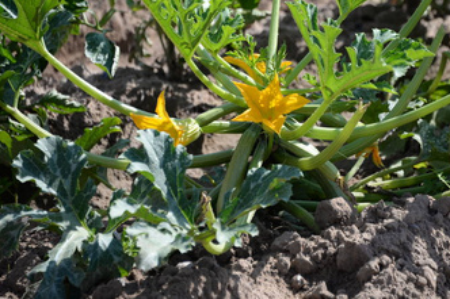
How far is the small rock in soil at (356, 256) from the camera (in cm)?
229.2
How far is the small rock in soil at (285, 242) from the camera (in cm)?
234.0
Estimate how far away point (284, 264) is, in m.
2.301
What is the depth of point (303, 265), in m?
2.298
